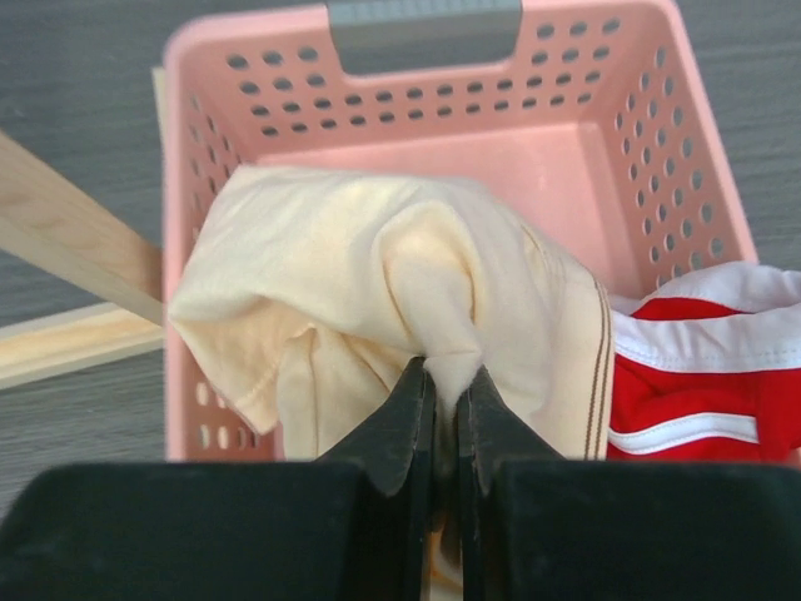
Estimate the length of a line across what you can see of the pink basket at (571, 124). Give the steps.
Physical size ≈ 21.1 cm
Opposite edges: (165, 150), (722, 148)
Size in pixels = sqrt((722 - 165)^2 + (150 - 148)^2) = 557 px
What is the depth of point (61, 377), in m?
0.258
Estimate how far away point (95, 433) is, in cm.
25.1
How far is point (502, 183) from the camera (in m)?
0.291
